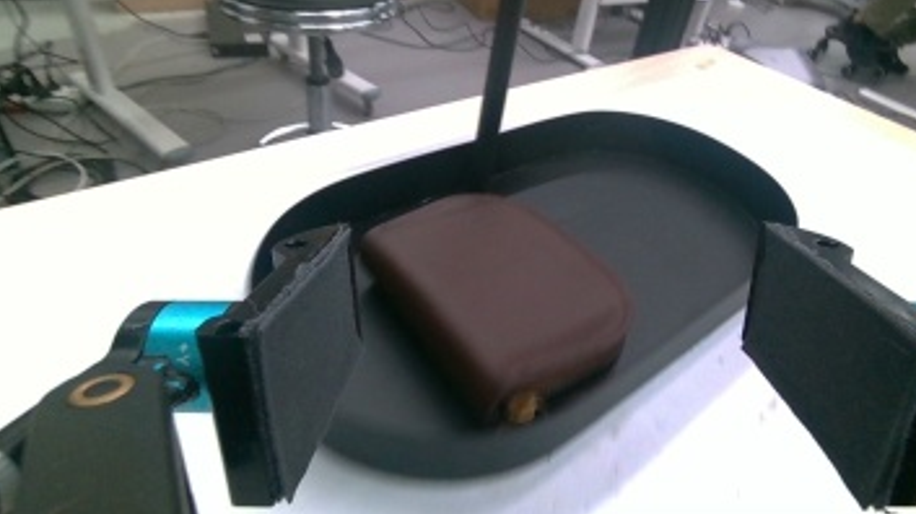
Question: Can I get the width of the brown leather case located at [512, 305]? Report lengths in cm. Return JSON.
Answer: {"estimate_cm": 8.0}

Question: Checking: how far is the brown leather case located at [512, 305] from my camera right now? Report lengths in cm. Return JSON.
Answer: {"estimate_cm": 21.3}

